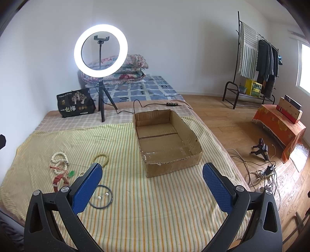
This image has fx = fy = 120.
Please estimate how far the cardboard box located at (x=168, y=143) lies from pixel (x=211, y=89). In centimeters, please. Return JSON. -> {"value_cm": 194.2}
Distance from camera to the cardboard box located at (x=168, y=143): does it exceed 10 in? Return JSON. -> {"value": true}
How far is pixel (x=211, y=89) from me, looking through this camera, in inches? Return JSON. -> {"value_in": 74.2}
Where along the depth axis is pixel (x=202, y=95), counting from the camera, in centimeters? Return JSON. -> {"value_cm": 194.0}
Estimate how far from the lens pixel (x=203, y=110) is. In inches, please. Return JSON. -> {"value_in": 55.8}
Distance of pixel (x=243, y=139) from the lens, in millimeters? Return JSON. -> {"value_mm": 938}
